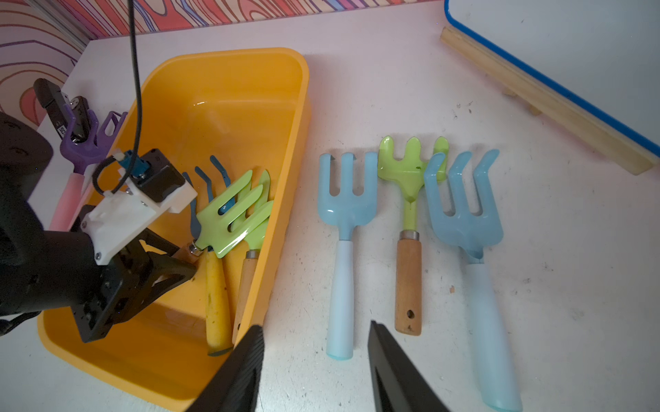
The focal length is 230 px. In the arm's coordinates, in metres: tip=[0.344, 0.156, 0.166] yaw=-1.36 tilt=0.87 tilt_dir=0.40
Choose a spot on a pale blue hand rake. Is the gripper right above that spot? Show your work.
Pale blue hand rake: pixel (473, 232)
Where the gripper would land: (350, 319)
Offset right in the picture ~ 0.120 m
Offset up in the picture ~ 0.074 m
Picture right, in the arm's axes = (cos(yaw), sin(yaw)) = (cos(-1.36), sin(-1.36)) = (0.209, -0.978)
Picture up, in the arm's axes = (-sin(yaw), cos(yaw)) = (0.978, 0.209)
Move = offset right * picture right + offset up * picture up = 0.120 * (0.209, -0.978) + 0.074 * (0.978, 0.209) = (0.097, -0.102) m
Goal = tip + move = (0.344, 0.156) + (0.097, -0.102) = (0.441, 0.054) m
Distance to move = sqrt(0.097**2 + (-0.102)**2) = 0.141 m
Lined up (within 0.02 m)? 0.141 >= 0.02, so no
